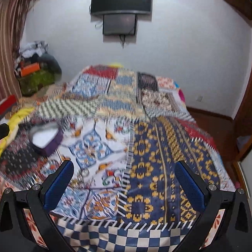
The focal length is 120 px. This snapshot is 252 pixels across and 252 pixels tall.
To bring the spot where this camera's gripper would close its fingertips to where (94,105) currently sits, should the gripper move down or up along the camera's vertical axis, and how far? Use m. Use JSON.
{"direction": "up", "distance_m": 0.111}

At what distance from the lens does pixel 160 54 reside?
126.2 centimetres

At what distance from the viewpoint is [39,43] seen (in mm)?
1009

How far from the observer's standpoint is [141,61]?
1365 millimetres

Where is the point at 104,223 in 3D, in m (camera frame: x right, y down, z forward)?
(-0.029, 0.136, 0.123)

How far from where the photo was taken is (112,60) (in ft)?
4.582

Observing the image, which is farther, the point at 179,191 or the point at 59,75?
the point at 59,75

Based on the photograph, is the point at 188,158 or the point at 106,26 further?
the point at 106,26

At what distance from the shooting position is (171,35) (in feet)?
3.529

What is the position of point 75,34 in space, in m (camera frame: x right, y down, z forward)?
(-0.667, -1.239, 1.163)

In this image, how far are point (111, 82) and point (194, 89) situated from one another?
4.367 feet

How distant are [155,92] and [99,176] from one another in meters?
0.629

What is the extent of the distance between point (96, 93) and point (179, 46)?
126.9cm

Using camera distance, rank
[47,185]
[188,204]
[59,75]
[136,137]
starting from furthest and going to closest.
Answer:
[59,75], [136,137], [188,204], [47,185]

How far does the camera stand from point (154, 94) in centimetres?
69.2

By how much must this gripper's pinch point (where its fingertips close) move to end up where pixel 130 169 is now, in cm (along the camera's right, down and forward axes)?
(1.0, 3.9, 7.7)

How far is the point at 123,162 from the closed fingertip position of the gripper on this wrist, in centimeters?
11.0

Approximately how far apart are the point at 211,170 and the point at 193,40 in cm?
161.9

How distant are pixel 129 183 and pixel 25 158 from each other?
0.865 ft

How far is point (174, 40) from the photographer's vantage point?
1106 mm

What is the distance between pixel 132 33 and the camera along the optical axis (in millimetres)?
1082

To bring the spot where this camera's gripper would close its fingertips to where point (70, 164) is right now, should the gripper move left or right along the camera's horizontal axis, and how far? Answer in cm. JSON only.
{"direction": "left", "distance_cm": 4.9}

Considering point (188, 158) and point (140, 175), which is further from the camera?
point (188, 158)

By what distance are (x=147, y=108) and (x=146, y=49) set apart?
113.3 centimetres

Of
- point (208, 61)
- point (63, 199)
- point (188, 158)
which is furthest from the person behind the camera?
point (208, 61)

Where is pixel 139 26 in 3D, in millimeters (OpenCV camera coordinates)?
(172, -1203, 1067)

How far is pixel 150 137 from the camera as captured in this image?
27.1 cm
